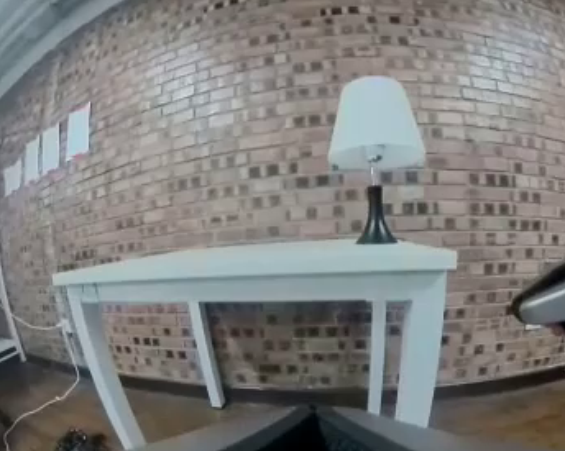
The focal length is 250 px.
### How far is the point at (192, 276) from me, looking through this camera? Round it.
Depth: 37 cm.

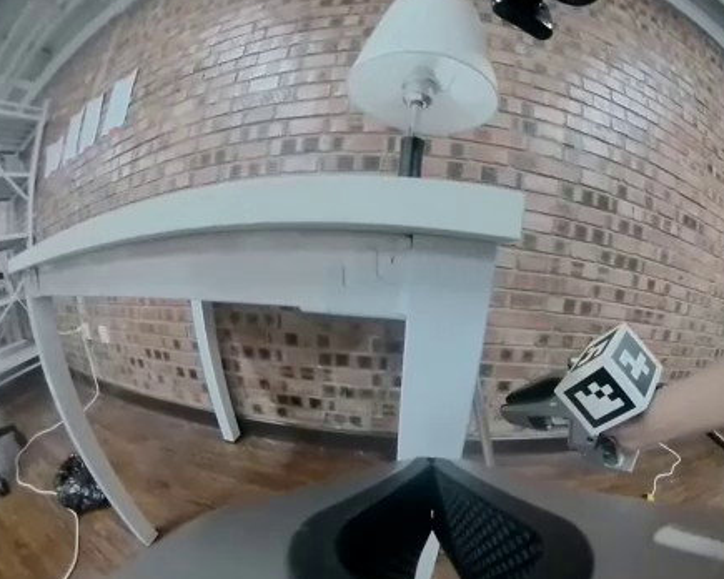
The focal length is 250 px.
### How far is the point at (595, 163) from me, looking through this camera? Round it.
Depth: 57 cm.

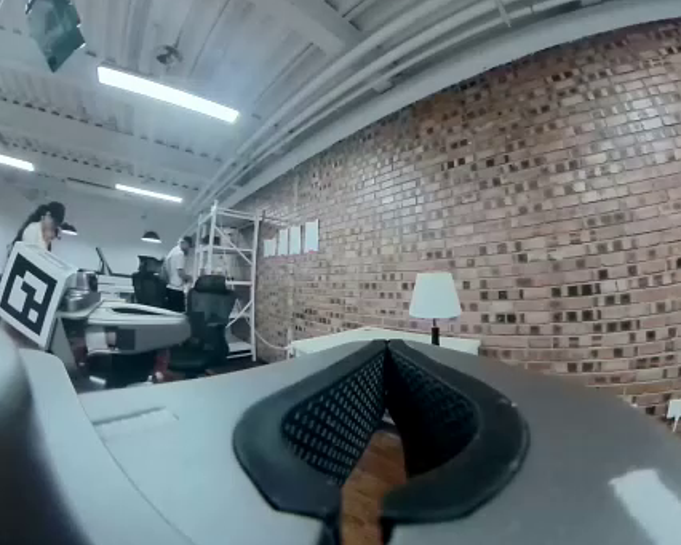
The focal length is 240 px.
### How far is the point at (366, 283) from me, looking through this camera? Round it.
Depth: 176 cm.

